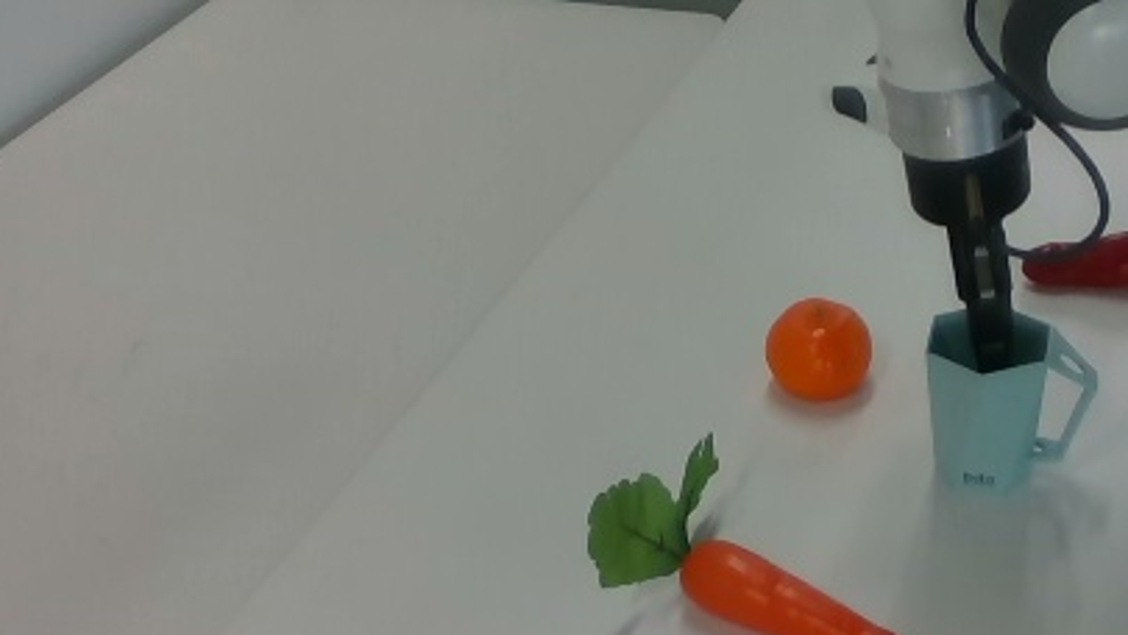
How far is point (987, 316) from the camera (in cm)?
103.6
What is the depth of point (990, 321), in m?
1.037
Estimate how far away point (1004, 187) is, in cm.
100.4
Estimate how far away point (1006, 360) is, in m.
1.102
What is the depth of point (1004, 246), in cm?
104.7
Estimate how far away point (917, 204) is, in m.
1.030
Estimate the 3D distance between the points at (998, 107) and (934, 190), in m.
0.069
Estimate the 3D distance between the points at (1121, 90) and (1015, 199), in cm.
18.1
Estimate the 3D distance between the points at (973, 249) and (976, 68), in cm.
12.7
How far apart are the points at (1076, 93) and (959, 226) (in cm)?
18.4
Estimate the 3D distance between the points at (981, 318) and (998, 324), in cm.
1.4
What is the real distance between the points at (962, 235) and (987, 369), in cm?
11.3
